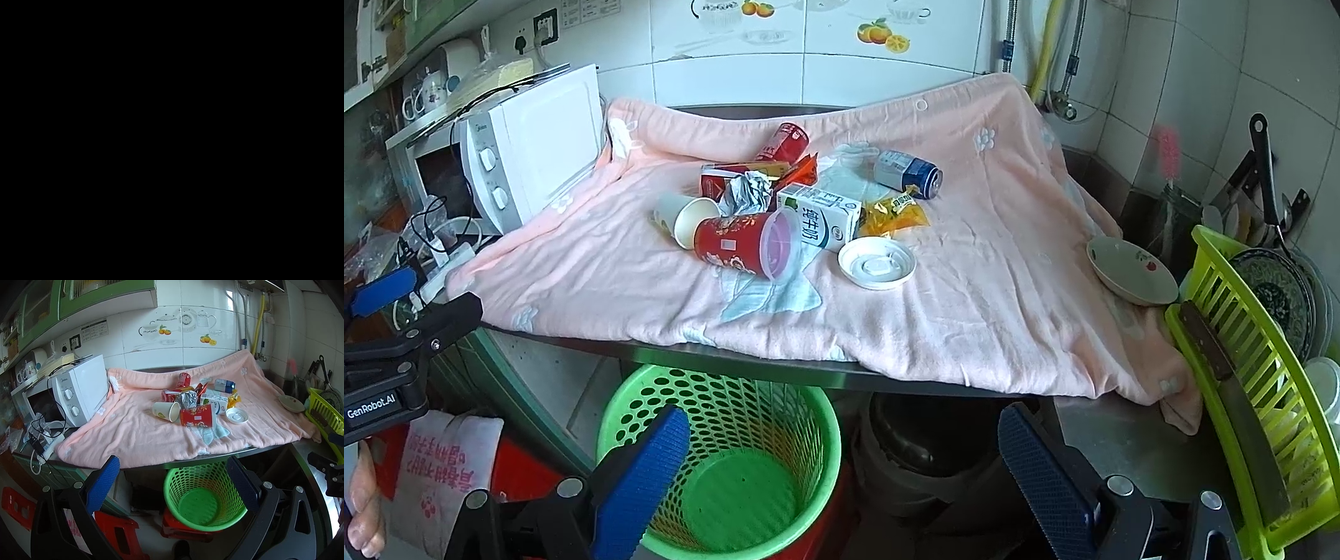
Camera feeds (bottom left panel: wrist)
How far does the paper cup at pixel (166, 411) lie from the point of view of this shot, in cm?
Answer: It's roughly 45.0 cm from the lens.
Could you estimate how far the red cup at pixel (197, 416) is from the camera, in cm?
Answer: It's about 41.2 cm away.
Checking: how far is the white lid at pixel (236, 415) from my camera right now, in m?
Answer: About 0.487 m from the camera.
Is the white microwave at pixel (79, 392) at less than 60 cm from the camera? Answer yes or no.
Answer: Yes
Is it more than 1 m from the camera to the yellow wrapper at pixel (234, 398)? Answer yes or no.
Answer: No
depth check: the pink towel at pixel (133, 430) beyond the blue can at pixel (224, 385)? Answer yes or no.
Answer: No
